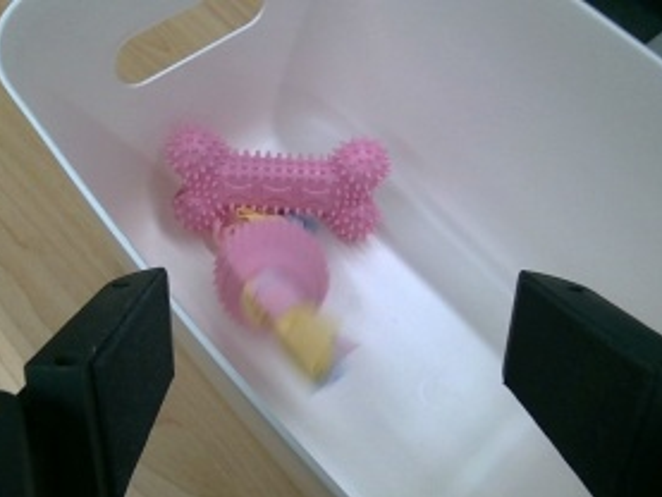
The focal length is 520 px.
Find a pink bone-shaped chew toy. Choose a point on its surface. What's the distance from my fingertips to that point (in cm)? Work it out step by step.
Where the fingertips would meet: at (339, 316), depth ≈ 11.2 cm
Pink bone-shaped chew toy: at (278, 185), depth ≈ 26.9 cm
Forward = object depth − fingertip depth = 26.9 − 11.2 = 15.7 cm
Right of the fingertips ≈ -1.9 cm
Down from the fingertips ≈ -5.9 cm
Distance = √(forward² + right² + down²) = √(15.7² + (-1.9)² + (-5.9)²) = 16.9 cm
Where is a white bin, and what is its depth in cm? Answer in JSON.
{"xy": [581, 173], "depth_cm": 22.6}
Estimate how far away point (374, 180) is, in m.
0.27
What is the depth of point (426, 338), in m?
0.28
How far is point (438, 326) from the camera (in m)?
0.29
